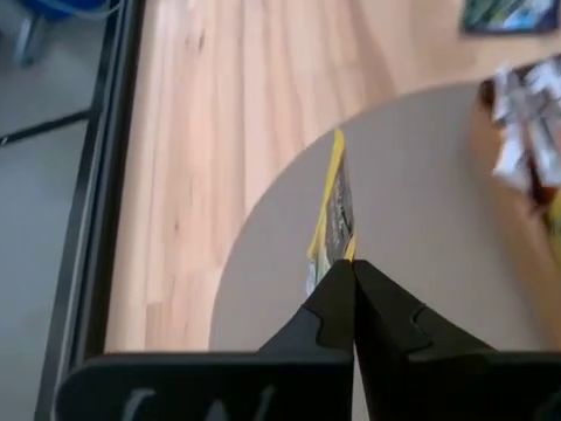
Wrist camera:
[request] camera to the point at <34, 184> distance pls
(A) 1804 mm (B) 1228 mm
[reply] (A) 1804 mm
[request] How far off is the point at <540, 282> from whoever took this picture?
(A) 102 mm (B) 187 mm
[reply] (B) 187 mm
[request] Can you see whether the point at <257, 91> or the point at <216, 356> is farther from the camera?
(A) the point at <216, 356> (B) the point at <257, 91>
[reply] (B) the point at <257, 91>
[request] How far into the scene is the point at <209, 194>, counting from the camera?
(A) 3483 mm (B) 735 mm (C) 338 mm (D) 1600 mm
[reply] (C) 338 mm
